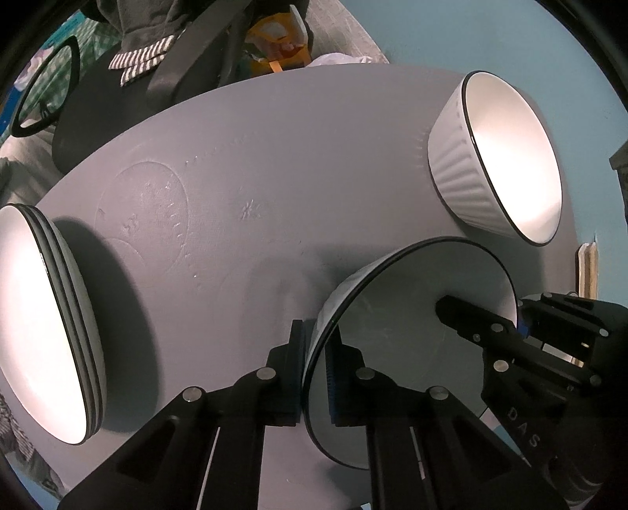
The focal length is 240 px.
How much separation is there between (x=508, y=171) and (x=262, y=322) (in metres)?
0.20

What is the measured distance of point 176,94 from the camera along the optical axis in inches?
7.12

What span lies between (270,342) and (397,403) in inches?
3.33

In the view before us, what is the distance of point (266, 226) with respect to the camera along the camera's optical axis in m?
0.13

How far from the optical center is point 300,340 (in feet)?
0.34

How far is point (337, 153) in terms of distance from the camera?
130 mm

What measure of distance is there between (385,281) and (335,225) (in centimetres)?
4.1

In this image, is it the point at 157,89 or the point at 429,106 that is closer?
the point at 429,106

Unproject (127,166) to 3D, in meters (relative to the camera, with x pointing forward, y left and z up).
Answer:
(0.111, 0.118, 0.062)

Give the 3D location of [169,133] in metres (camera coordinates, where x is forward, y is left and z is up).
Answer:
(0.114, 0.089, 0.081)

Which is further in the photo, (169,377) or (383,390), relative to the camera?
(169,377)

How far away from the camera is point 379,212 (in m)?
0.14

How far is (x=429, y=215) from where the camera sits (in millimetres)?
140

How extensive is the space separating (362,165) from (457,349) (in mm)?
131

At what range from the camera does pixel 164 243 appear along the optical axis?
118 millimetres

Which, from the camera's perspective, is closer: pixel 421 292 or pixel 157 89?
pixel 421 292

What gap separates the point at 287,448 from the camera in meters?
0.14

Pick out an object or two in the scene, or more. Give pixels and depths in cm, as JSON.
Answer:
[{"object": "grey table", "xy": [255, 164], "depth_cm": 12.4}, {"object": "ribbed white bowl", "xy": [498, 156], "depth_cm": 12.7}]
